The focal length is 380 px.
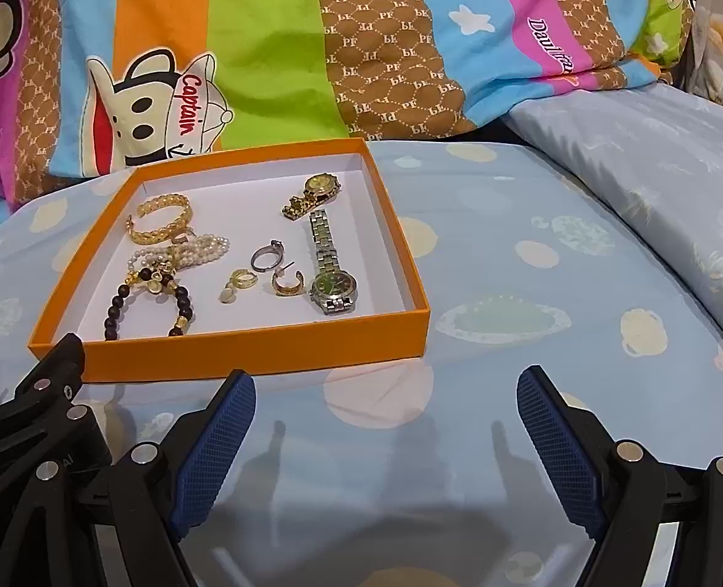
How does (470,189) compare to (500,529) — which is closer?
(500,529)

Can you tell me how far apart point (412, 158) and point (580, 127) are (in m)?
0.184

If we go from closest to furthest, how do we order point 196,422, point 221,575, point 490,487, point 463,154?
point 196,422 < point 221,575 < point 490,487 < point 463,154

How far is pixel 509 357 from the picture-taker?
0.177 metres

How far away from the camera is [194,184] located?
307mm

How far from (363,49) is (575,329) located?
403 mm

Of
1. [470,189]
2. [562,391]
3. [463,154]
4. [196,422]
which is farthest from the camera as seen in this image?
[463,154]

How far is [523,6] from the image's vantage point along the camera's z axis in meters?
0.421

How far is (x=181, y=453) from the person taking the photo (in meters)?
0.075

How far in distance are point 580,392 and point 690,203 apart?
21.9cm

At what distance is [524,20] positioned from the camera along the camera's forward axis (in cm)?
43.3

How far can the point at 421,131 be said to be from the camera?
15.31 inches

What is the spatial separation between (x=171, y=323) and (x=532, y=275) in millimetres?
217

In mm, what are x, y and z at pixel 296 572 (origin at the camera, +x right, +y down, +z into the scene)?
(-25, 101, 110)

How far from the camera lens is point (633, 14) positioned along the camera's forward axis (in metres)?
0.429

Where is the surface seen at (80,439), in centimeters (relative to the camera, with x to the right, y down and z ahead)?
(-8.0, 4.2, 8.1)

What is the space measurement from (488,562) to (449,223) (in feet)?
0.706

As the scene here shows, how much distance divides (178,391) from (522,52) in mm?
552

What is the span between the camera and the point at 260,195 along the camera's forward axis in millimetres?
296

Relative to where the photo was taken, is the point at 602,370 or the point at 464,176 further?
the point at 464,176

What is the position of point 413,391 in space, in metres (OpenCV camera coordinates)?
(0.023, 0.044, 0.167)

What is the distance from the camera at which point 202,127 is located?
1.315ft

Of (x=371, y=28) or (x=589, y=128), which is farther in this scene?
(x=371, y=28)
